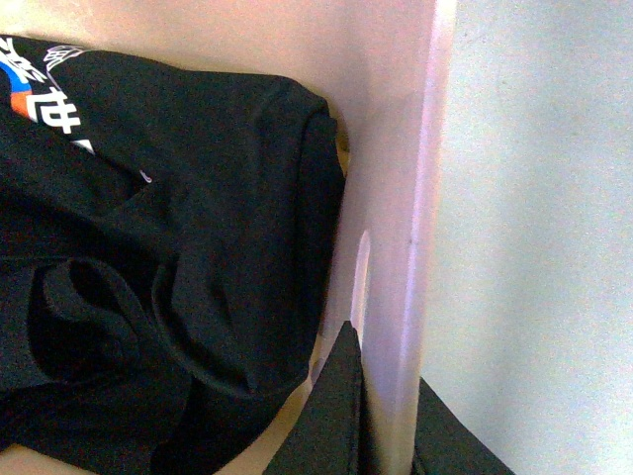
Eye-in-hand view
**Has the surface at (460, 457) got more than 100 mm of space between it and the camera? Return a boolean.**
False

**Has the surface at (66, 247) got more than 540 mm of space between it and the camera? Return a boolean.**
False

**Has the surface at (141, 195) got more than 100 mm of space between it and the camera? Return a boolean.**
True

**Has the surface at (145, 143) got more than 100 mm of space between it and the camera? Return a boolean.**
True

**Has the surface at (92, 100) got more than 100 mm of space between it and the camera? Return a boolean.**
True

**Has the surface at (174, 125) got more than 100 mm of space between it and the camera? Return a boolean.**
True

